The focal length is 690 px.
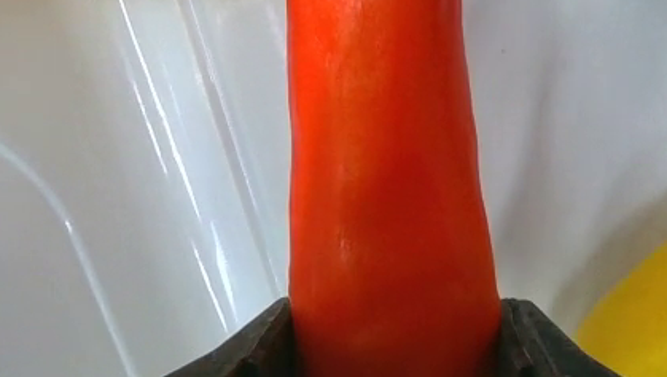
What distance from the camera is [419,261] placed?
11.3 cm

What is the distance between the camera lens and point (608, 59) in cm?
16.7

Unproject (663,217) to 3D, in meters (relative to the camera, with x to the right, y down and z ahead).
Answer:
(0.088, 0.007, 0.173)

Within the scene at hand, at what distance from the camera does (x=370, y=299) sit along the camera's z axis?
0.11m

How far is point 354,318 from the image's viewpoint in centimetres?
11.5

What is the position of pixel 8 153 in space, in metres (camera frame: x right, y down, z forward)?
(-0.087, -0.009, 0.203)

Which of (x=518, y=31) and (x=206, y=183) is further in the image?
(x=206, y=183)

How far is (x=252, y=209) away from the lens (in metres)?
0.22

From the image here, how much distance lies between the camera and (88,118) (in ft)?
0.73

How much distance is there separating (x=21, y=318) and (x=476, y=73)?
0.456 ft

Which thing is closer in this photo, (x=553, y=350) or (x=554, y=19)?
(x=553, y=350)

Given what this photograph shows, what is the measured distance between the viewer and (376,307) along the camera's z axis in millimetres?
114

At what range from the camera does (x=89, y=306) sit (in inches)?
8.52

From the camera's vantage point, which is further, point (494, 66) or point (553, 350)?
point (494, 66)

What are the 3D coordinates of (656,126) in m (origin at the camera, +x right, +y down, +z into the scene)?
(0.082, -0.016, 0.167)

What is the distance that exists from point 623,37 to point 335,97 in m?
0.09

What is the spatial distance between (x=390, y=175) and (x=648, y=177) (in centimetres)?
9.6

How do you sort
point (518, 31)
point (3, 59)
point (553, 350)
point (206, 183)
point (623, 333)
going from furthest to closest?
point (206, 183)
point (3, 59)
point (518, 31)
point (623, 333)
point (553, 350)

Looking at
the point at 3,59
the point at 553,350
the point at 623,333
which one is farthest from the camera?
the point at 3,59

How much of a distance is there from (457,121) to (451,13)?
1.7 cm

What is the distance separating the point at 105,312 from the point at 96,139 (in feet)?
0.17

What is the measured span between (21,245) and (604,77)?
0.16 meters

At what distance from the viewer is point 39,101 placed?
0.693ft
